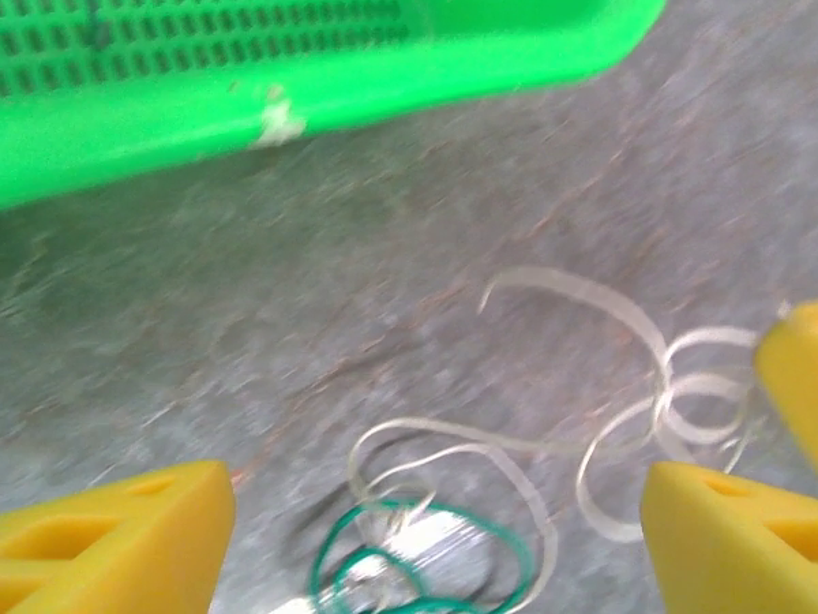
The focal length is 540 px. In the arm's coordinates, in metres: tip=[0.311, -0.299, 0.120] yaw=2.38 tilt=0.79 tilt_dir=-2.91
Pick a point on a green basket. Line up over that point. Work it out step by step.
Green basket: at (156, 105)
Spot straight below the gripper: (291, 439)
Gap right in the image ≈ -0.049 m
Gap up in the image ≈ 0.064 m
Image right, in the arm's axes = (cos(yaw), sin(yaw)) = (cos(2.38), sin(2.38)) = (-0.724, 0.690)
Image up, in the arm's axes = (-sin(yaw), cos(yaw)) = (-0.690, -0.724)
Move = gap right × image right + gap up × image up = -0.049 × (-0.724, 0.690) + 0.064 × (-0.690, -0.724) = (-0.009, -0.080) m
New position = tip + move = (0.311, -0.299) + (-0.009, -0.080) = (0.302, -0.379) m
Distance to move = √((-0.009)² + (-0.080)²) = 0.081 m
Lined up to begin with (within 0.02 m)? 0.081 ≥ 0.02, so no
